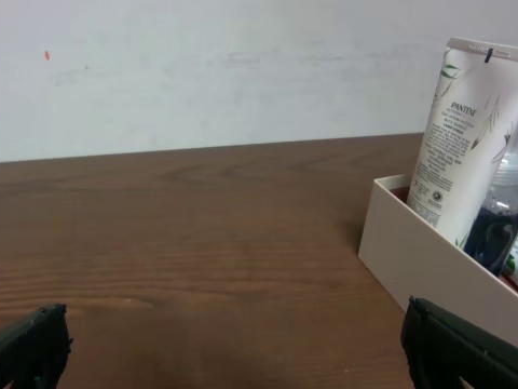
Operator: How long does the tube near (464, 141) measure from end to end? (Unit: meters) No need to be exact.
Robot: I'd put the tube near (464, 141) at 0.13 meters.
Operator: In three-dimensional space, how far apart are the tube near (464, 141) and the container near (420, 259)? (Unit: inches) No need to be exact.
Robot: Estimated: 4 inches.
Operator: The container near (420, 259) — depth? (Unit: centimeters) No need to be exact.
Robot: 27 centimeters.
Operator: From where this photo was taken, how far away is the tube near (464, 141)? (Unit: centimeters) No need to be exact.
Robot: 24 centimeters, roughly.
